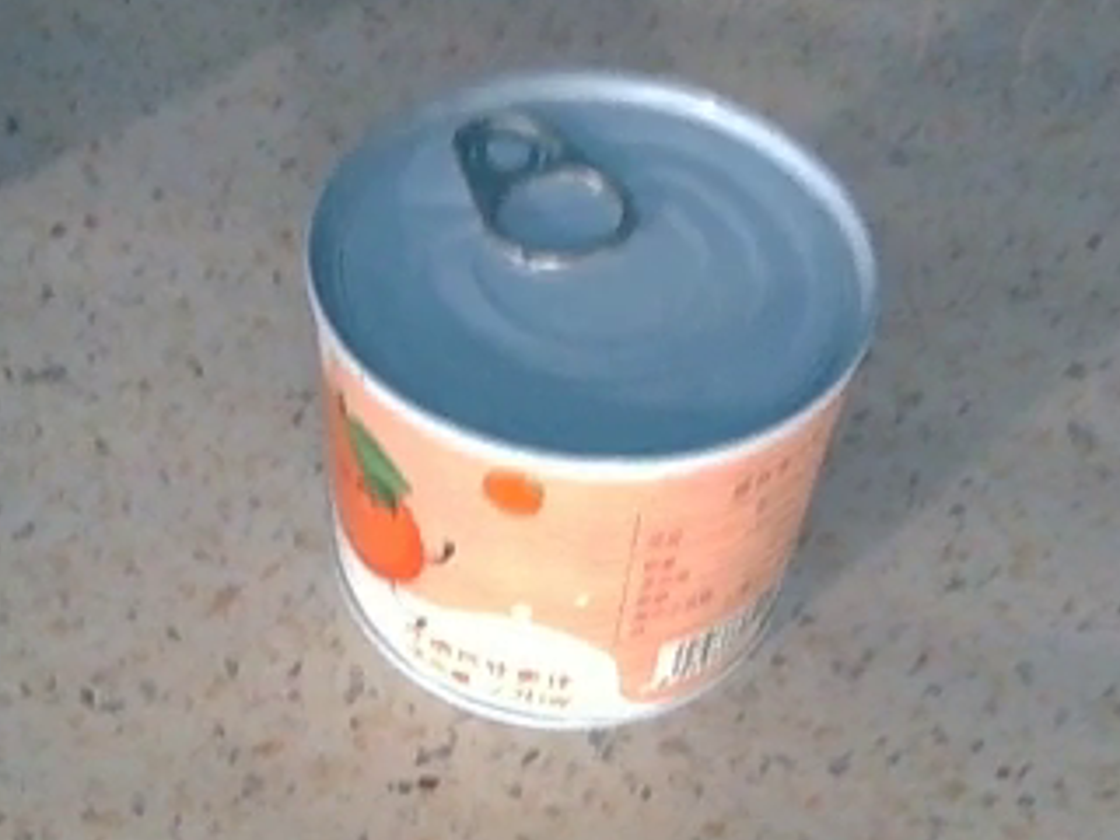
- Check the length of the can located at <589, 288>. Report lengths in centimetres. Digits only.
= 9.5
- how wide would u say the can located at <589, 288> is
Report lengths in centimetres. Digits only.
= 6.4
